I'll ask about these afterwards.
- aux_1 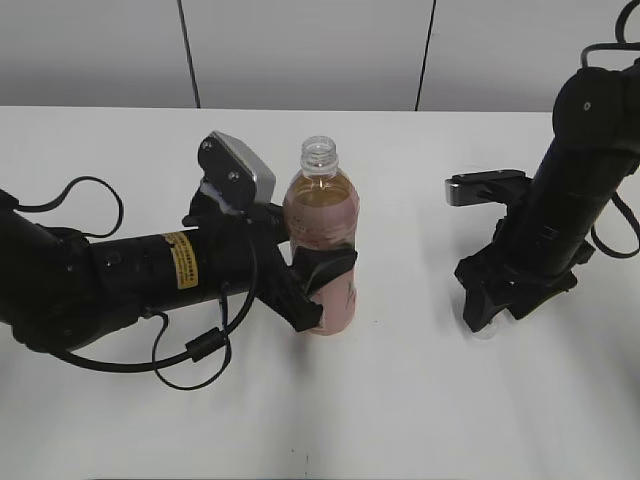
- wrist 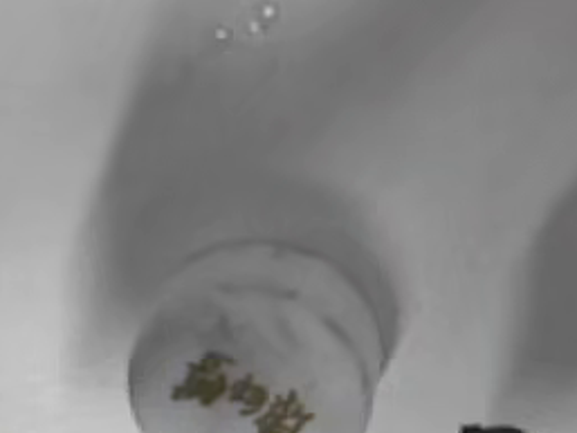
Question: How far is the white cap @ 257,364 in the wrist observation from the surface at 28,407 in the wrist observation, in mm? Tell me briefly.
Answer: Straight line: 38mm.

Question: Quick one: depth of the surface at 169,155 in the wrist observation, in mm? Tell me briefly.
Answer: I'd estimate 129mm.

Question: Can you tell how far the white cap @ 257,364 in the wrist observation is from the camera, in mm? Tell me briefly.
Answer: It's 123mm away.

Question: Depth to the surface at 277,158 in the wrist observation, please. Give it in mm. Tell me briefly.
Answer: 127mm or so.

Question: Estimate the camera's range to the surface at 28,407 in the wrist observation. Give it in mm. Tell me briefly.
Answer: Around 143mm.

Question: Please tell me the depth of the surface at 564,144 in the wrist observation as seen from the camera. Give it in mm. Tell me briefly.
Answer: Estimated at 122mm.

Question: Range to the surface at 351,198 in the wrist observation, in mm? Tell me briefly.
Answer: 128mm.

